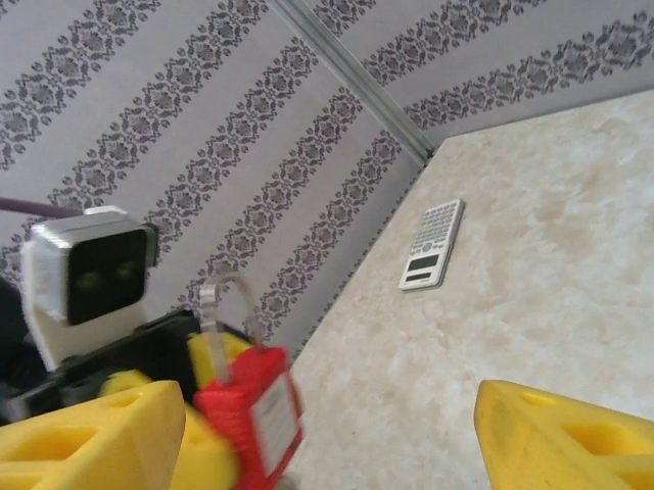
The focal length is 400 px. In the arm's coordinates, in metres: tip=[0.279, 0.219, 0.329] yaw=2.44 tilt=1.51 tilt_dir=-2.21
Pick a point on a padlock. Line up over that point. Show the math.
Padlock: at (250, 405)
Where the gripper would land: below the picture
Offset right in the picture ≈ -0.051 m
Offset up in the picture ≈ 0.033 m
Picture right, in the arm's axes = (cos(yaw), sin(yaw)) = (cos(2.44), sin(2.44)) = (-0.764, 0.645)
Picture up, in the arm's axes = (-sin(yaw), cos(yaw)) = (-0.645, -0.764)
Move = offset right · picture right + offset up · picture up = -0.051 · (-0.764, 0.645) + 0.033 · (-0.645, -0.764) = (0.018, -0.058) m
Target = tip + move = (0.279, 0.219) + (0.018, -0.058) = (0.297, 0.161) m
Length of the move = √(0.018² + (-0.058)²) = 0.061 m
Lined up before the move (within 0.02 m)? 0.061 ≥ 0.02, so no
